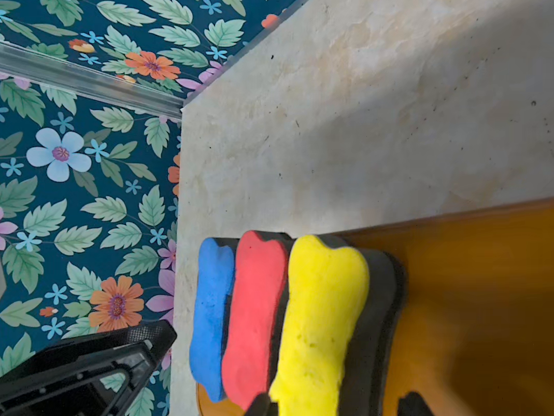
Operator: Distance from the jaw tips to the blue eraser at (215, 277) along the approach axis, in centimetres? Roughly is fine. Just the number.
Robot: 8
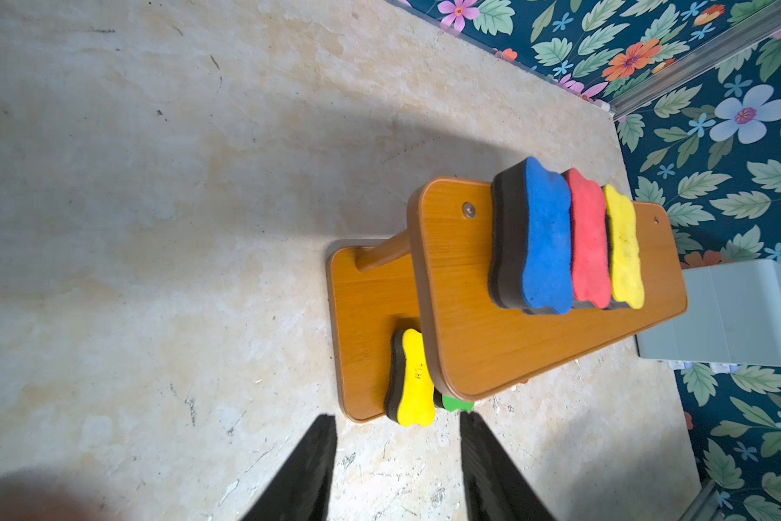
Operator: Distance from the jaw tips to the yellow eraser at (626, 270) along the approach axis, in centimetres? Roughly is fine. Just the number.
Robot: 9
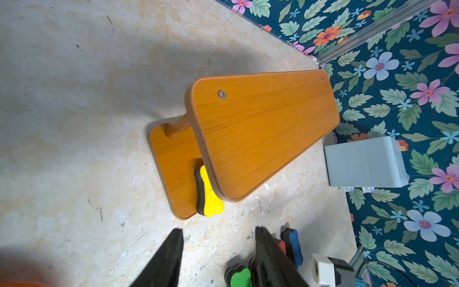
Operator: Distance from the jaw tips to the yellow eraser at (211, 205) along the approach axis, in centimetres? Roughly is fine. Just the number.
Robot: 11
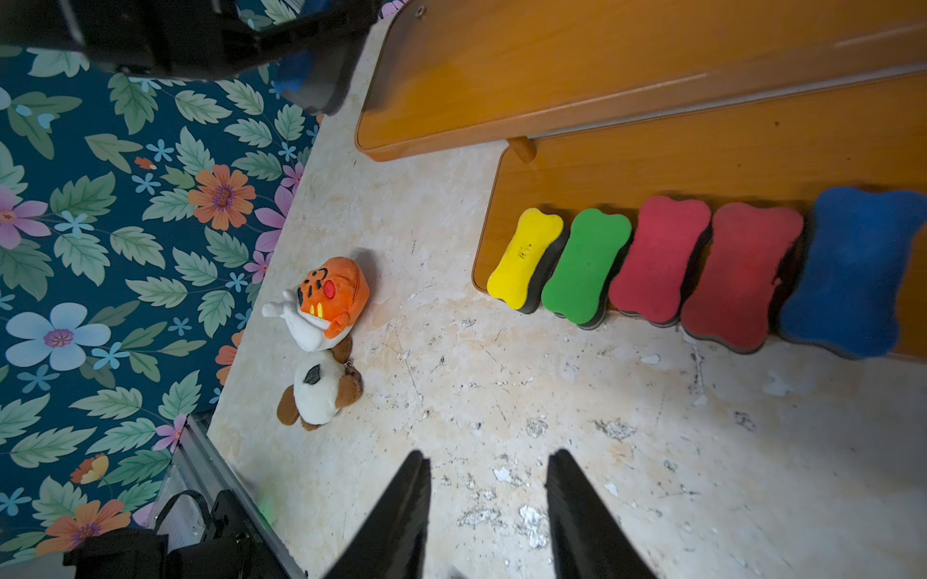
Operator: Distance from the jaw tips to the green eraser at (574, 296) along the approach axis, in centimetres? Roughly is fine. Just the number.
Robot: 12
